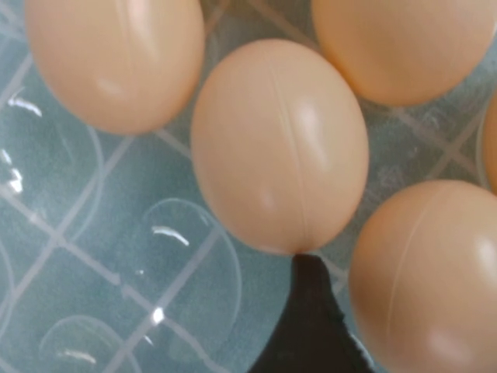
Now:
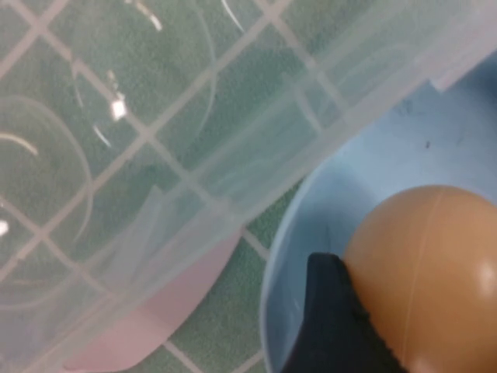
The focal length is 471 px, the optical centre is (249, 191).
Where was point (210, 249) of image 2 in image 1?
out of view
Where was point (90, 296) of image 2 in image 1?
out of view
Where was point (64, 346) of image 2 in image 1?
out of view
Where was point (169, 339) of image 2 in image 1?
out of view
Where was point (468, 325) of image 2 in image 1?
out of view
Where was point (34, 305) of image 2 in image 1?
out of view
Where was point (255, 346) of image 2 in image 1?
out of view
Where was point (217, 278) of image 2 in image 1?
out of view
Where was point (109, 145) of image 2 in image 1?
out of view
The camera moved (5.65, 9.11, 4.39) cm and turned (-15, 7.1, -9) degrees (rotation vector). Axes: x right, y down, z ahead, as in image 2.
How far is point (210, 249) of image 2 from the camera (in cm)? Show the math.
Same point in image 1: out of view, so can't triangulate
Estimated depth ≈ 15.2 cm
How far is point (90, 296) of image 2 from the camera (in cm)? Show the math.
Same point in image 1: out of view, so can't triangulate
Estimated depth ≈ 16.0 cm
